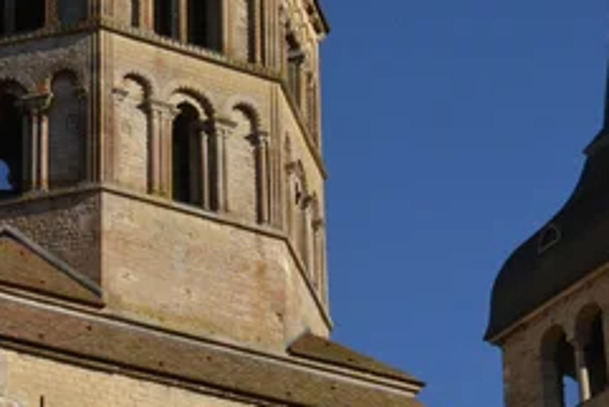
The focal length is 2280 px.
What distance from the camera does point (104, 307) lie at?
1225 inches

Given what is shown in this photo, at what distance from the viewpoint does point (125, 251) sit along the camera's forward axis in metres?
32.1

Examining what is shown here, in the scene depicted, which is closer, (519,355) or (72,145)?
(72,145)

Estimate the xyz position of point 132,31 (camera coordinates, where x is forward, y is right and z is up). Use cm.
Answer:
(3387, -255, 255)

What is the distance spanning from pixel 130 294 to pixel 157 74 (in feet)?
12.3

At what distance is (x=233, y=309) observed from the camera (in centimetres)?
3265

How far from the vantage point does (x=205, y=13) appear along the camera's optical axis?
35.3 metres

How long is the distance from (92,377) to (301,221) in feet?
22.1

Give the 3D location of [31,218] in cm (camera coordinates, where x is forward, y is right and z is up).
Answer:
(3245, -389, -21)

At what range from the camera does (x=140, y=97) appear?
33.7 m

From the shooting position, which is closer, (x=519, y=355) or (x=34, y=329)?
(x=34, y=329)

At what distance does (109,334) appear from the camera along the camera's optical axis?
30503 mm

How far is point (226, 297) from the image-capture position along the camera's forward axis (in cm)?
3271

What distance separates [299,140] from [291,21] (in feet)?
6.99

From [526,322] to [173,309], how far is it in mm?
9514

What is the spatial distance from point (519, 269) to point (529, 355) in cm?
161

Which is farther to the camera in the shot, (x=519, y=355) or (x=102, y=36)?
(x=519, y=355)

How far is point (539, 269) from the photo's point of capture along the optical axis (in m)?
39.4

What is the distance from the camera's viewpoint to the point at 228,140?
3411cm

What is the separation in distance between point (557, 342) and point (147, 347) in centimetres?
1066

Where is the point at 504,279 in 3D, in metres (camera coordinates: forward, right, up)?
(40.56, 3.53, -1.34)
